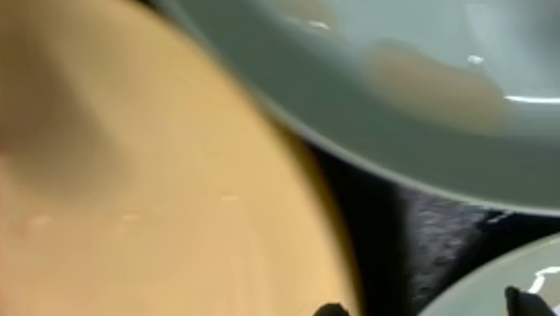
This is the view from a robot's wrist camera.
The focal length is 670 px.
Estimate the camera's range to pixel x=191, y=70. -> 17.1 cm.
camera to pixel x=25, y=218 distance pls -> 23.0 cm.
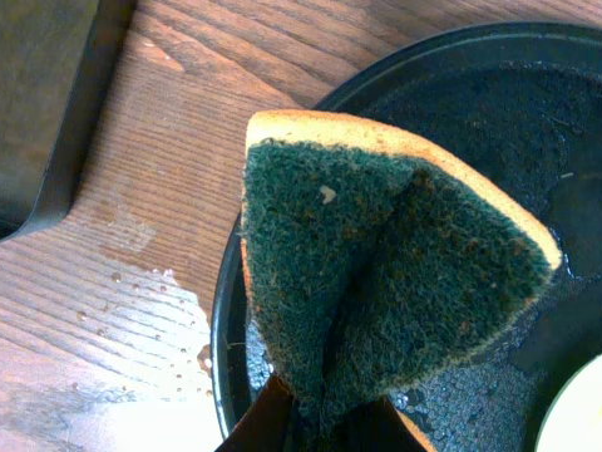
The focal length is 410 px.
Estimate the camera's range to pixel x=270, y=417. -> 6.3 cm.
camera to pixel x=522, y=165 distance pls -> 23.8 cm.
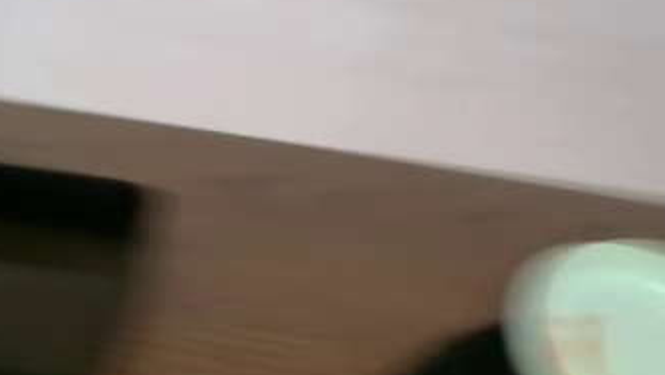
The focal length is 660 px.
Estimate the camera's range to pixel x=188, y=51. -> 57.6 cm.
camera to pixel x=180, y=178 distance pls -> 52.6 cm.
